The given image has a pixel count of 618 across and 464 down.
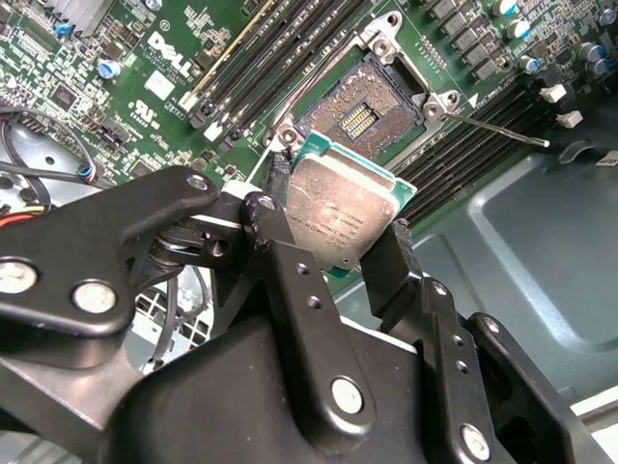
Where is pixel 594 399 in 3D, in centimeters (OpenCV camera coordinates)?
(9.9, 5.9, 13.1)

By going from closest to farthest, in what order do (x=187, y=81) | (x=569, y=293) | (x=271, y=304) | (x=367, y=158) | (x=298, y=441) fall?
(x=298, y=441), (x=271, y=304), (x=569, y=293), (x=187, y=81), (x=367, y=158)

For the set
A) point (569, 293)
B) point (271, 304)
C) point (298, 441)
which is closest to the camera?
point (298, 441)

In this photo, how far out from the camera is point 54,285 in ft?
0.20

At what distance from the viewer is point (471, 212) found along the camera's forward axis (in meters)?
0.25

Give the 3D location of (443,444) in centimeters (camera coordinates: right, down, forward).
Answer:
(2.4, 3.8, 6.7)

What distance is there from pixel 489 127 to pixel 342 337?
0.16 meters

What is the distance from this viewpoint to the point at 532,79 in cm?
20.7

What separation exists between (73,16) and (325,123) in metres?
0.14

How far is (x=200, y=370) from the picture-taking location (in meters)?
0.06

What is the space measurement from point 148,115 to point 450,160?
187 mm

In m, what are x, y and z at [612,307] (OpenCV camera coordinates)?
(0.126, 0.032, 0.156)

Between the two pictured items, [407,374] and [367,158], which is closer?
[407,374]

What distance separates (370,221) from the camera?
0.14 m

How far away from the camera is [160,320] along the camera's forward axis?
258mm

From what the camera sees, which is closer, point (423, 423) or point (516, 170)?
point (423, 423)

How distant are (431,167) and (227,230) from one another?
17.0 cm

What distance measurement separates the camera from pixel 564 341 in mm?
158

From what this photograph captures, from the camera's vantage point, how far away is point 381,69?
210 mm

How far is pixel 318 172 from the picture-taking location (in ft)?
0.44

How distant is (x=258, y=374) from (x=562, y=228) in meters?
0.19

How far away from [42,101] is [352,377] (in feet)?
0.81

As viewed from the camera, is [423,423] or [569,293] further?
[569,293]
